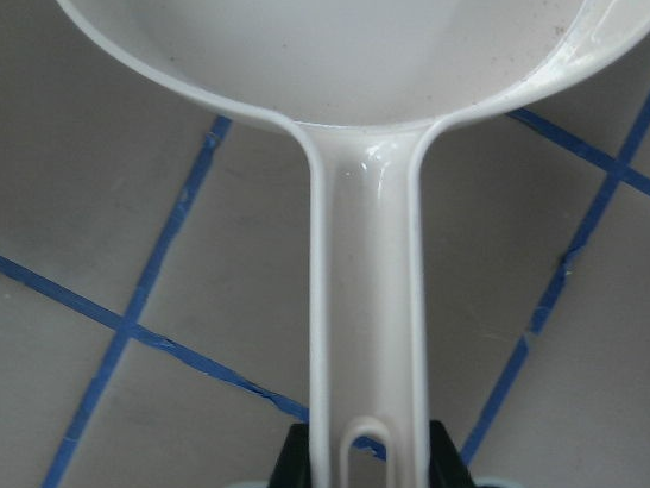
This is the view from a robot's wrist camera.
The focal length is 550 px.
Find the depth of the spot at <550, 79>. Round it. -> around 0.19 m
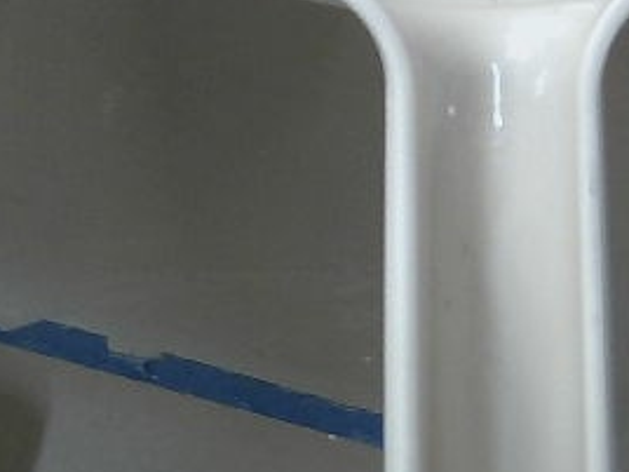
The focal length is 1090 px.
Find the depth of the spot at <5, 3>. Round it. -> around 0.32 m
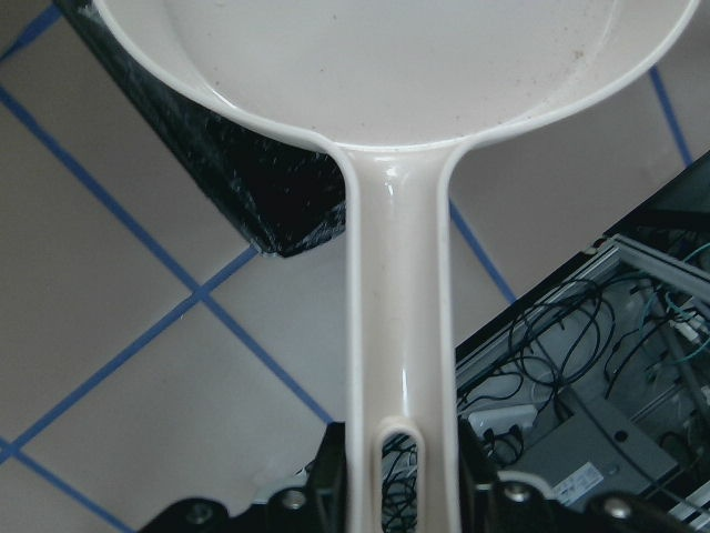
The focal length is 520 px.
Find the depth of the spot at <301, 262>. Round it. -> around 0.50 m
